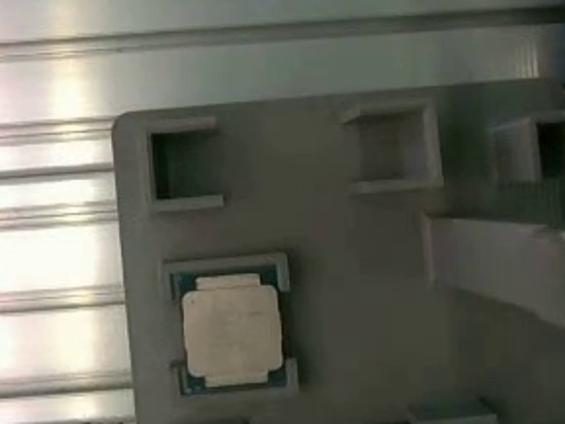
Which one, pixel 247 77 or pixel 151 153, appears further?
pixel 247 77

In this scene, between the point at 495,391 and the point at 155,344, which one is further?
the point at 495,391

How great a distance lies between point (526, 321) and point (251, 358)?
0.437ft

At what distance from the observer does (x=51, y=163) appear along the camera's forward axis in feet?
1.166

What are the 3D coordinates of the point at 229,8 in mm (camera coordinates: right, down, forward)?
(-26, -97, 363)

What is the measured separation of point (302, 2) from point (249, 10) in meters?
0.026

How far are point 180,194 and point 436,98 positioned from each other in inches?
5.08

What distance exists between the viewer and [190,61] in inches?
14.22

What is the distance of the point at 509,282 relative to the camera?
0.285 m

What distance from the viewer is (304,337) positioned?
1.202ft

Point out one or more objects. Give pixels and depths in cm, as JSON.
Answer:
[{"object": "tray", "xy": [360, 268], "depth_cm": 36.9}, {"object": "cpu", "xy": [227, 331], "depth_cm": 34.7}]

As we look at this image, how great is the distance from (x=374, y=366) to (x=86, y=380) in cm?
13.4

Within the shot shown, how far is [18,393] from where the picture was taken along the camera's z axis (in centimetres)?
35.8

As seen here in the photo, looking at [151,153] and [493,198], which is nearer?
[151,153]

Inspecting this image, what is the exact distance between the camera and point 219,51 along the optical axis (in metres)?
0.363

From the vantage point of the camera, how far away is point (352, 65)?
14.62 inches

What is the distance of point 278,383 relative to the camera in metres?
0.354

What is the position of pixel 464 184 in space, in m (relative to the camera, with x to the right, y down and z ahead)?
(0.084, -0.014, 0.374)
